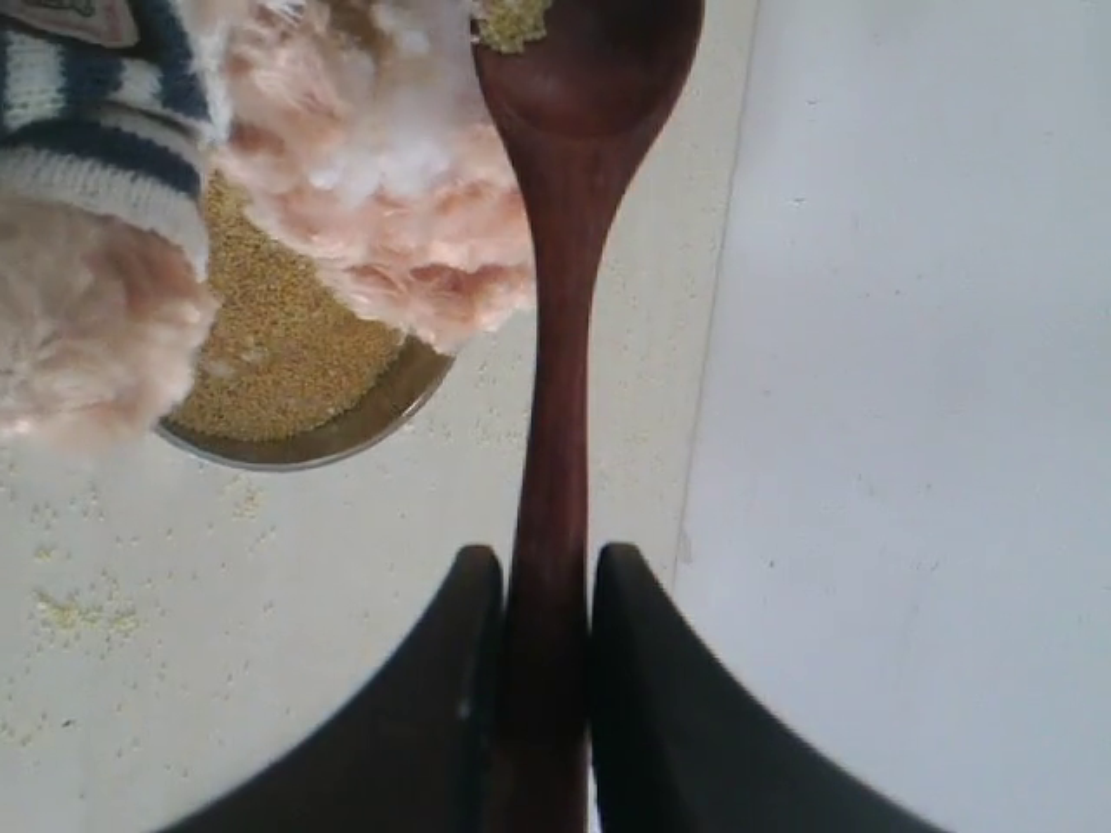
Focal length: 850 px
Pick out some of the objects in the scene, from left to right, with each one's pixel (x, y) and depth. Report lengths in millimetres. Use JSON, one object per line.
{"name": "yellow grain", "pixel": [280, 358], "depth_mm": 300}
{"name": "round metal bowl", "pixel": [419, 370], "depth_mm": 324}

